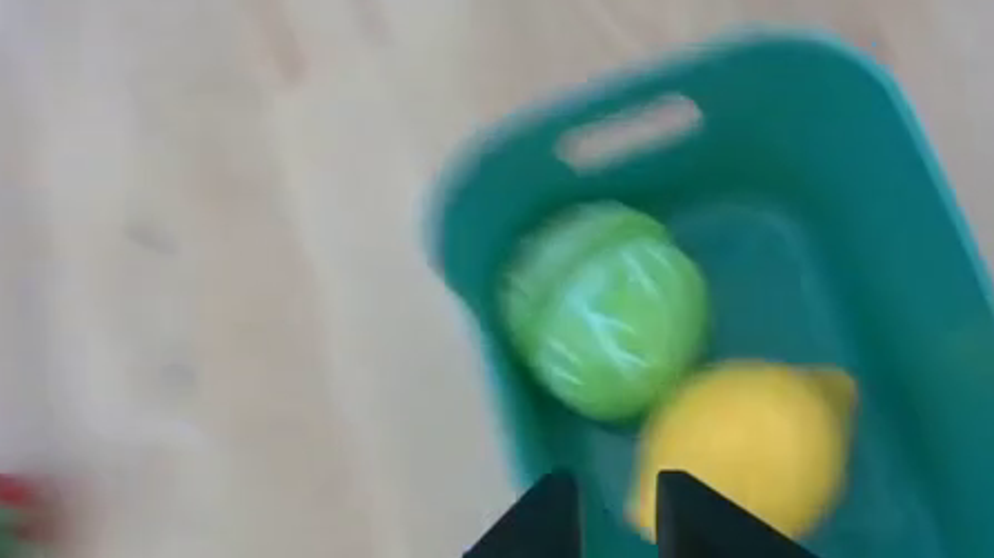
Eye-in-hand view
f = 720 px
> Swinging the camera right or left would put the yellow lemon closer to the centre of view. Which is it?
right
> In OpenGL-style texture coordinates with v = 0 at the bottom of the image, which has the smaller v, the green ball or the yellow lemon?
the yellow lemon
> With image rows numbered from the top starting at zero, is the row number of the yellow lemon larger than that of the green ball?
yes
